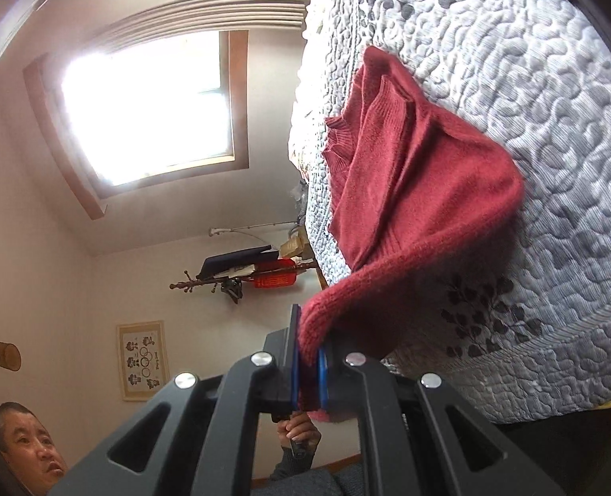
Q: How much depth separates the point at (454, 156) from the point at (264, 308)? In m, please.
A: 2.3
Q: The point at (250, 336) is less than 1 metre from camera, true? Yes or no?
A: No.
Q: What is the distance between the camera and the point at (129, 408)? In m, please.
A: 1.8
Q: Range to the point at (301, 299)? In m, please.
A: 2.6
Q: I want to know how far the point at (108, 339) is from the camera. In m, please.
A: 2.1
